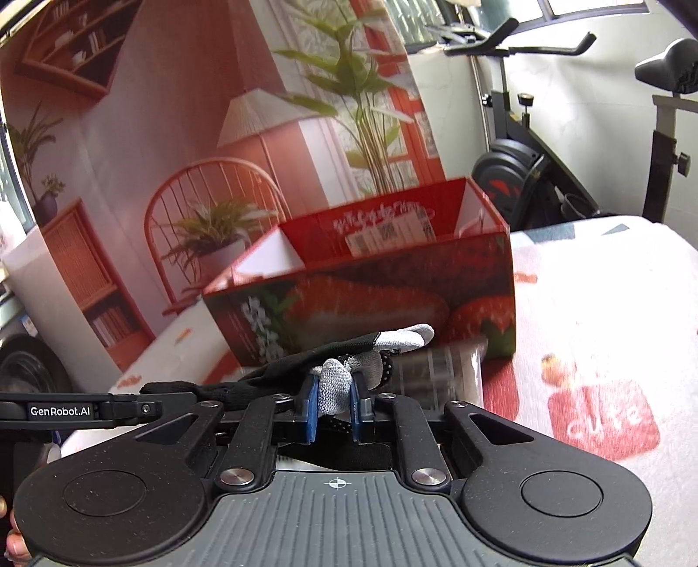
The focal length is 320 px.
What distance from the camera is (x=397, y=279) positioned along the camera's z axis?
264 millimetres

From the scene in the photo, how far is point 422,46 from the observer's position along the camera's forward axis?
1.078 meters

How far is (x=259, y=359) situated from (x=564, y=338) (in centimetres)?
33.0

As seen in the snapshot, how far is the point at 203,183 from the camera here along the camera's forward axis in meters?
0.789

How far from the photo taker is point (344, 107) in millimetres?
784

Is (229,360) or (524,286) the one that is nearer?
(524,286)

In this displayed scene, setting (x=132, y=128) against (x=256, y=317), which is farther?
(x=132, y=128)

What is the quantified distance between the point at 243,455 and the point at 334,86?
93.8 centimetres

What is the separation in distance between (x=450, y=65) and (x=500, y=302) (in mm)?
1354

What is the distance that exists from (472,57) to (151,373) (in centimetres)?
161.4

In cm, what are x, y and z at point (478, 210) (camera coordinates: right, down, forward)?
(15.7, -10.3, 31.9)

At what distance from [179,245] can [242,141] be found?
335mm

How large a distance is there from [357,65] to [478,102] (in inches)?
28.95

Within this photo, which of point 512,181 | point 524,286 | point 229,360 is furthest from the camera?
point 512,181

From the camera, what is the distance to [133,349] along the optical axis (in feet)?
3.001

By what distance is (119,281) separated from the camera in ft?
2.701

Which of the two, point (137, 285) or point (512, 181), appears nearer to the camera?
point (137, 285)

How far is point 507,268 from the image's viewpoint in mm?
234

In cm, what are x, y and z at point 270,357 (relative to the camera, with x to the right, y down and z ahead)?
(-6.9, 5.7, 35.4)

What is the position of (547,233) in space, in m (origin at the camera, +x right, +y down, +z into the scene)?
(0.366, -0.123, 0.461)

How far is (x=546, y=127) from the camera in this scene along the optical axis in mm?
919

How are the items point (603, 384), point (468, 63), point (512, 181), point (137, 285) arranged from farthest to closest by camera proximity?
1. point (468, 63)
2. point (512, 181)
3. point (137, 285)
4. point (603, 384)

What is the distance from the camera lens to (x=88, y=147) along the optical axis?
64.4 centimetres
